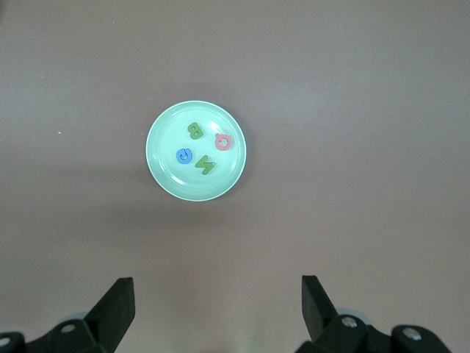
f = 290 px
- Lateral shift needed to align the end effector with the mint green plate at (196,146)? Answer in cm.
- 6.7 cm to the left
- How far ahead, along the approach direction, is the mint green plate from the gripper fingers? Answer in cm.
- approximately 42.7 cm
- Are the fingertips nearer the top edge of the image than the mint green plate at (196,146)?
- no
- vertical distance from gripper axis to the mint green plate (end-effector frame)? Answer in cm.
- 7.4 cm up
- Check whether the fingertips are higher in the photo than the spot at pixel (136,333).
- yes
